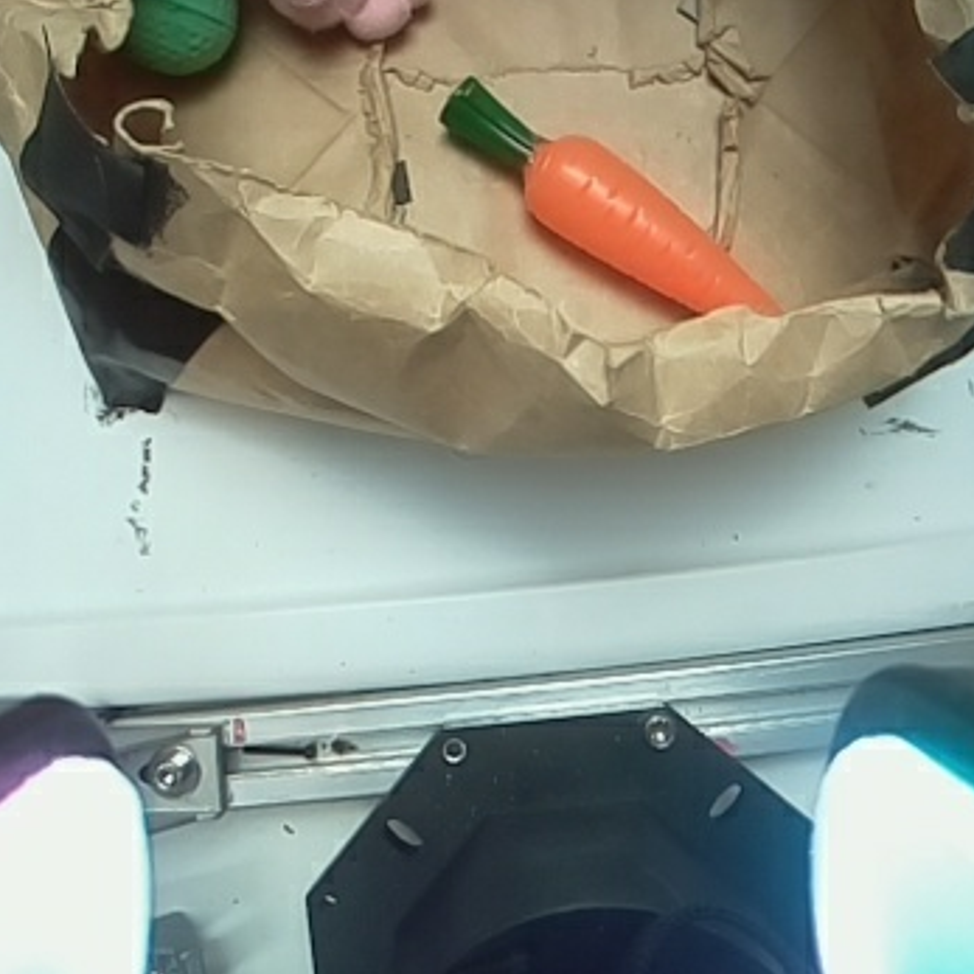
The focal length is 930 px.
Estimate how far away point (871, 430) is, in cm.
28.2
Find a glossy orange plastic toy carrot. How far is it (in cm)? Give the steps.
Position in the image: (588, 195)
Opposite edges: (584, 252), (637, 173)
Size in the image = √((637 − 584)² + (252 − 173)²) = 95 px
Physical size ≈ 2.8 cm
Depth = focal length × physical size / size in the image = 930 × 2.8 / 95 = 27.4 cm
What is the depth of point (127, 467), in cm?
28.5
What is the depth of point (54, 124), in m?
0.188
